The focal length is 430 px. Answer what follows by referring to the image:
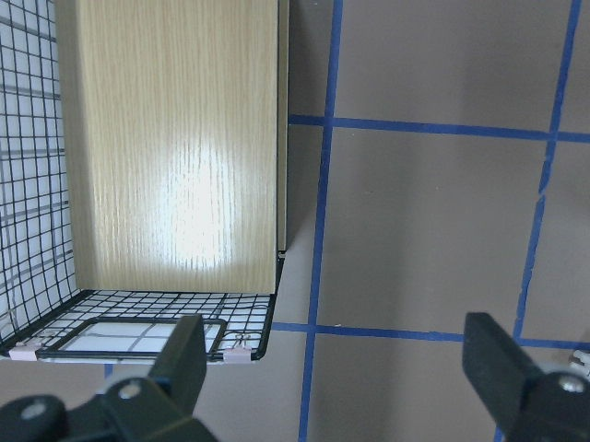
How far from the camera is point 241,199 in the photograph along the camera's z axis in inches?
16.26

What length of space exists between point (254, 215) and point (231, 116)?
0.096 metres

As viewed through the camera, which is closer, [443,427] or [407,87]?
[407,87]

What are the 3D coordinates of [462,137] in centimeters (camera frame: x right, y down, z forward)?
(17.7, -9.0, 46.3)

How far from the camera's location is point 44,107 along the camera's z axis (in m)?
0.417

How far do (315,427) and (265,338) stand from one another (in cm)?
21.9

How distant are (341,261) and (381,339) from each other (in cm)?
10.2

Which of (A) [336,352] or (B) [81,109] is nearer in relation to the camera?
(B) [81,109]

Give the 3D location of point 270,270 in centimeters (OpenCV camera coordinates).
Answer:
(-2.9, 5.0, 42.9)

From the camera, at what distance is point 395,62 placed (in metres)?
0.455

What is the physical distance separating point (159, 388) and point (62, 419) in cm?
2.1

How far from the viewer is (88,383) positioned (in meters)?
0.502

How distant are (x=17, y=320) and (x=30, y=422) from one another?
1.146 feet

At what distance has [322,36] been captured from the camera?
45.1 centimetres

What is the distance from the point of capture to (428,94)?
0.458 metres

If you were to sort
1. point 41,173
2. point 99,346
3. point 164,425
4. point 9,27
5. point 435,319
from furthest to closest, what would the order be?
1. point 435,319
2. point 41,173
3. point 9,27
4. point 99,346
5. point 164,425

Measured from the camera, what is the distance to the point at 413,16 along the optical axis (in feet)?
1.475

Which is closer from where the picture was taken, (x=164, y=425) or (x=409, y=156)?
(x=164, y=425)

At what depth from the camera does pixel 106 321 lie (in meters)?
0.389

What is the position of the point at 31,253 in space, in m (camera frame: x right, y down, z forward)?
(-0.253, 0.032, 0.402)

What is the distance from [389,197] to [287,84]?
0.165 meters

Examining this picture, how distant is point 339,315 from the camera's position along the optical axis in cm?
48.9

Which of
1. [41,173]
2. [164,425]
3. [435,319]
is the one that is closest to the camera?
[164,425]
